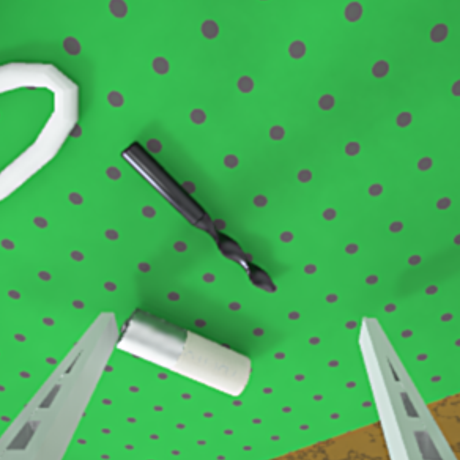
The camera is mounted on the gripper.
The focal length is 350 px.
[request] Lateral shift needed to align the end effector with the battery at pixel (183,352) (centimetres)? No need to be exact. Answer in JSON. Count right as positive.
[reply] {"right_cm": -2}
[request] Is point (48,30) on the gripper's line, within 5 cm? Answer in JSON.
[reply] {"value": false}
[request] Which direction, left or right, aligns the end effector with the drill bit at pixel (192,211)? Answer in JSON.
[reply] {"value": "left"}
